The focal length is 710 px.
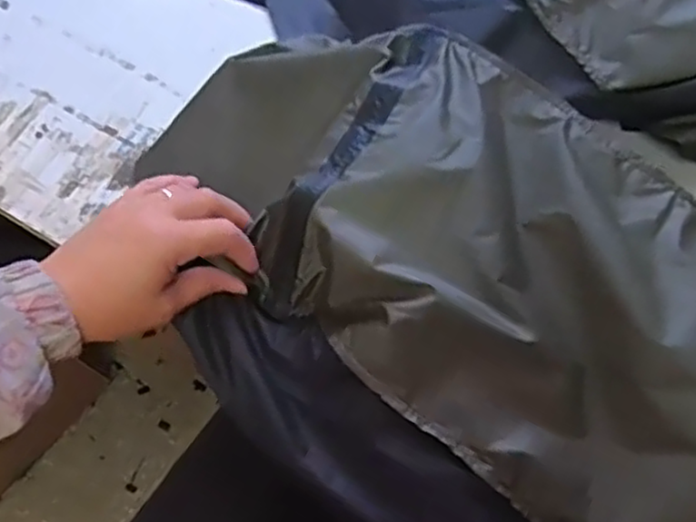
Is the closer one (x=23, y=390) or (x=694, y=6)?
(x=23, y=390)

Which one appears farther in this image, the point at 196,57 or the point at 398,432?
the point at 196,57

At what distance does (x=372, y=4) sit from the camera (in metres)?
0.540

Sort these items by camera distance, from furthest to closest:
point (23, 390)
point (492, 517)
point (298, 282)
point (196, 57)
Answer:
point (196, 57) > point (298, 282) > point (492, 517) > point (23, 390)

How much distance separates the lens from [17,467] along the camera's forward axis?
1.162m

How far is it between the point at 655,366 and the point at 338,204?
20.6cm

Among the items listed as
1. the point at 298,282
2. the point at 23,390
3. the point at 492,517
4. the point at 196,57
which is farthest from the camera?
the point at 196,57

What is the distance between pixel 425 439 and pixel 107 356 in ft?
3.095

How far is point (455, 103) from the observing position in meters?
0.444

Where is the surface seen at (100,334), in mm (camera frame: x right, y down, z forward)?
(-141, 43, 406)

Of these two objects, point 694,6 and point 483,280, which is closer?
point 483,280

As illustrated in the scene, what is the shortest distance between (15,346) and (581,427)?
0.320 meters

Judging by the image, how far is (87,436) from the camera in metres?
1.180

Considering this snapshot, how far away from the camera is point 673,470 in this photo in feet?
1.244

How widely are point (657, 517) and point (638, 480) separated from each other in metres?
0.022

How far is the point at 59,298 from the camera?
1.259 ft

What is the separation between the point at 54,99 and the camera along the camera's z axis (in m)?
0.550

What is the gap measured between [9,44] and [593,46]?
17.34 inches

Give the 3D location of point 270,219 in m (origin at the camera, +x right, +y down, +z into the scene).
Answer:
(-0.050, -0.026, 0.461)

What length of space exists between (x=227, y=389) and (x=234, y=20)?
0.300m

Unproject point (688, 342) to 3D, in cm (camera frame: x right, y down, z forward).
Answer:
(19.0, 4.6, 38.5)

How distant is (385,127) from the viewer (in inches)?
17.54

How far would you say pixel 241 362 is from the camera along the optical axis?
45.5 cm
